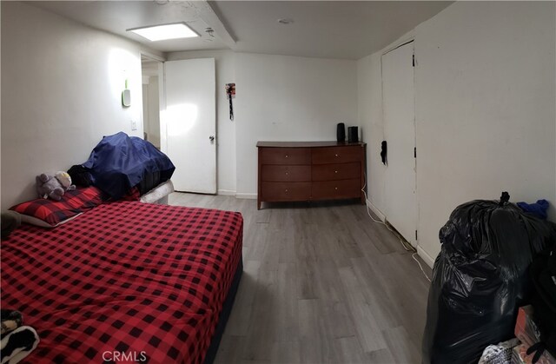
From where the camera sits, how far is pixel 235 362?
61.2 inches

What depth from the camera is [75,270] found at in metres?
1.55

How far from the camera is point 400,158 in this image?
303 cm

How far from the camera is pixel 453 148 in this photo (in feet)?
6.76

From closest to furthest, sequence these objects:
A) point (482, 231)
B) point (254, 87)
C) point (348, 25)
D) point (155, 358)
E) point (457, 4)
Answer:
point (155, 358) → point (482, 231) → point (457, 4) → point (348, 25) → point (254, 87)

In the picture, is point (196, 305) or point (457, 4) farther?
point (457, 4)

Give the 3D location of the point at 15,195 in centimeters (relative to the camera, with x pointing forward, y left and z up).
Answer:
(223, 201, -10)

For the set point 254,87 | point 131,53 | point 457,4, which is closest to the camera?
point 457,4

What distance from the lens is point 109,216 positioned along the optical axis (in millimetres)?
2307

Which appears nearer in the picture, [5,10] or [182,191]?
[5,10]

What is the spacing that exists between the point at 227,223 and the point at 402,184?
74.3 inches

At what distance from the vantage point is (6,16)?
2.13 meters

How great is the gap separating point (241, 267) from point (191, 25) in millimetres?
2563

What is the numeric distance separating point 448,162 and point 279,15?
5.93 ft

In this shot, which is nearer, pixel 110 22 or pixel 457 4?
pixel 457 4

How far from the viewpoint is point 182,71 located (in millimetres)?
4629

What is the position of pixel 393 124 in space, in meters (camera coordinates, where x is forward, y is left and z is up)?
(3.18, -1.25, 0.62)

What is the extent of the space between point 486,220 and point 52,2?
10.6 ft

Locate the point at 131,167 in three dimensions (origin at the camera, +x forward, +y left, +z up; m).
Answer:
(2.86, 1.44, 0.14)

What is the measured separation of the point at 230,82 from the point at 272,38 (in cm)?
144

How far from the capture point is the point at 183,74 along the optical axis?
462 cm

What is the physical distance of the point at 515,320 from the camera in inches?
43.1

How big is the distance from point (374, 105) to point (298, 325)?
9.69ft
